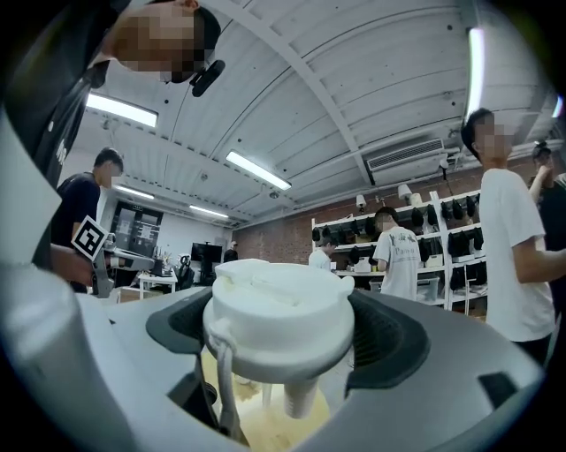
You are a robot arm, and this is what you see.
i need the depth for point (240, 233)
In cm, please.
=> The camera is 530.6cm from point (240, 233).
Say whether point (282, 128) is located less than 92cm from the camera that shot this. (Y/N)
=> N
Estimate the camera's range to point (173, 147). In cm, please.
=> I'd say 168.7cm.
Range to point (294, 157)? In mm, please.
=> Point (294, 157) sits about 2150mm away.
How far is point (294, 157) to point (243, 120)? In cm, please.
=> They're about 101.7cm apart.
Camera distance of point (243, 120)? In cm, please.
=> Looks like 147.5cm.
